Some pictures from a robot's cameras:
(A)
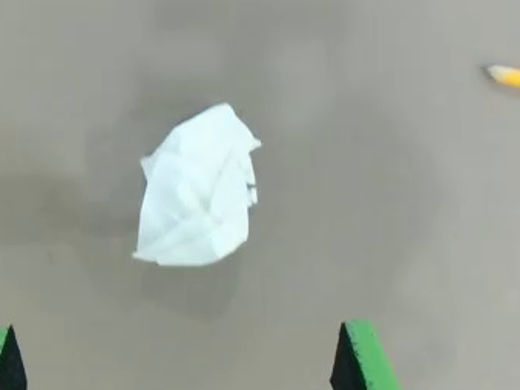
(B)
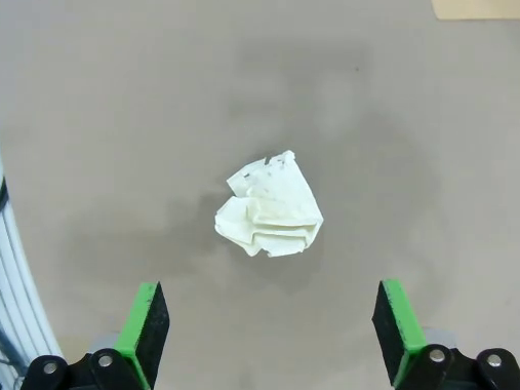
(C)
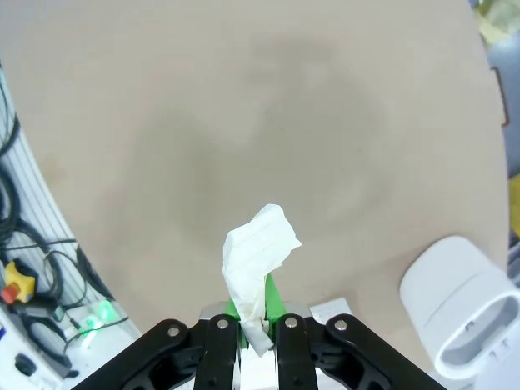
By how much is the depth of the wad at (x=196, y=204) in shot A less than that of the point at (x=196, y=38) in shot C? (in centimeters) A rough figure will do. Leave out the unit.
8

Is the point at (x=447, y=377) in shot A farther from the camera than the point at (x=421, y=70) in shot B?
yes

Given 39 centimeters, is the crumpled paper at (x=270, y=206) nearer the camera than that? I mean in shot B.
yes

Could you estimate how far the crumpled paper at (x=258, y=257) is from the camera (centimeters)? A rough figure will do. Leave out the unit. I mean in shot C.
12

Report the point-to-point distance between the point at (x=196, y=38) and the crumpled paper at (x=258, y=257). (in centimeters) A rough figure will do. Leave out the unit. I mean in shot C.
26

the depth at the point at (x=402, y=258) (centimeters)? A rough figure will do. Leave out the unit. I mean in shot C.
36

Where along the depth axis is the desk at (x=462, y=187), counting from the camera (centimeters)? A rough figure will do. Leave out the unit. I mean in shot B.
22

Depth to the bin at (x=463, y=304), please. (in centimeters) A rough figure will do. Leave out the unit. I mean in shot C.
25

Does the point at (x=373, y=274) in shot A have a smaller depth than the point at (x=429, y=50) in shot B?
no

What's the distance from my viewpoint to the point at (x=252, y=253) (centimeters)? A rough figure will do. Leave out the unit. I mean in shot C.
12

